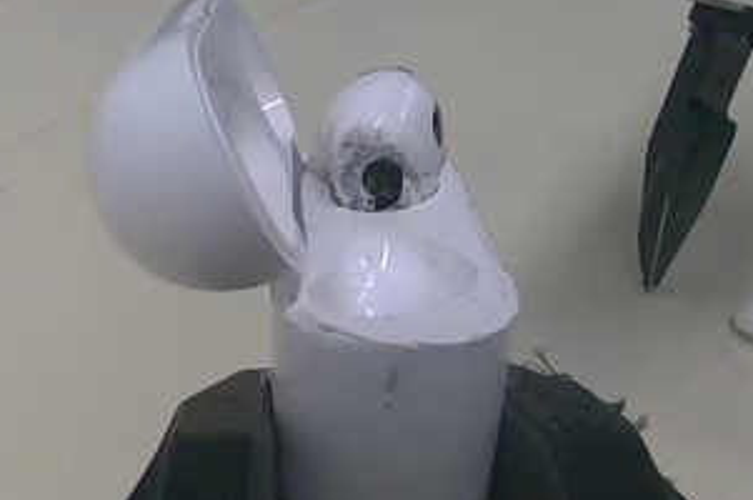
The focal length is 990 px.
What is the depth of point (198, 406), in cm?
8.6
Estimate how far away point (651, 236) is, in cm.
26.7
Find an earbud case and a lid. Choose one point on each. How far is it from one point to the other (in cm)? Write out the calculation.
Earbud case: pixel (394, 306), depth ~ 7.6 cm
Lid: pixel (193, 163), depth ~ 7.5 cm
Gap across the image ~ 1.9 cm
Depth gap = 7.6 - 7.5 = 0.1 cm
Total distance = sqrt(gap across the image**2 + depth gap**2) = sqrt(1.9**2 + 0.1**2) = 1.9 cm
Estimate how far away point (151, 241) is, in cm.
7.9
